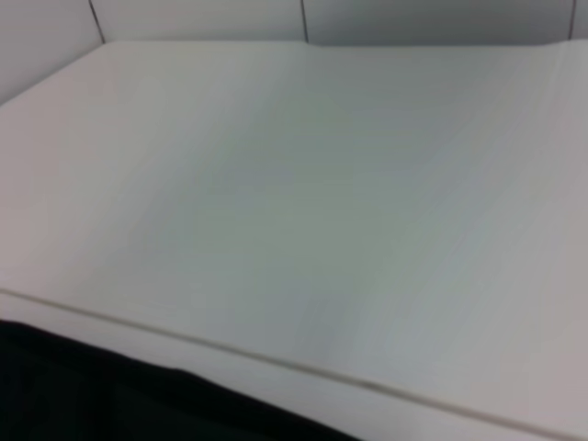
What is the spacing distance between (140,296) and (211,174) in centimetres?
19.0

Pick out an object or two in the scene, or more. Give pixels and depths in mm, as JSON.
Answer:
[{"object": "black shirt", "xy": [93, 396], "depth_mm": 387}, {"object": "white table", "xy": [322, 184], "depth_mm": 566}]

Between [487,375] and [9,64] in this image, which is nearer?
[487,375]

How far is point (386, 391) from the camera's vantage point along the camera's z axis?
0.358m

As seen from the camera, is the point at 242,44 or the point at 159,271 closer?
the point at 159,271

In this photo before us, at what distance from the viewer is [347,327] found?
1.331 feet

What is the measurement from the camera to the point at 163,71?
0.898 m

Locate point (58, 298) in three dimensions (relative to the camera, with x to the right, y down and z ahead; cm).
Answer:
(-20.6, 6.5, 48.0)

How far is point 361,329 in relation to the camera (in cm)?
40.3

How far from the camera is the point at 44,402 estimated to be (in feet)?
1.274

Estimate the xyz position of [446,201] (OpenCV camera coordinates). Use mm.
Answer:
(134, -19, 512)

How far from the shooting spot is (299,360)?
388mm

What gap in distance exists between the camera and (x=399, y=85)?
0.729 m

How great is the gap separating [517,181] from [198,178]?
32.5 centimetres

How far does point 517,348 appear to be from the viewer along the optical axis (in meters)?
0.371

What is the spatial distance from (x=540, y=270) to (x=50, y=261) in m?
0.426

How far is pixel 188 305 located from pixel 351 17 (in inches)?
23.40

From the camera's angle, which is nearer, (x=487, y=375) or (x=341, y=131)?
(x=487, y=375)
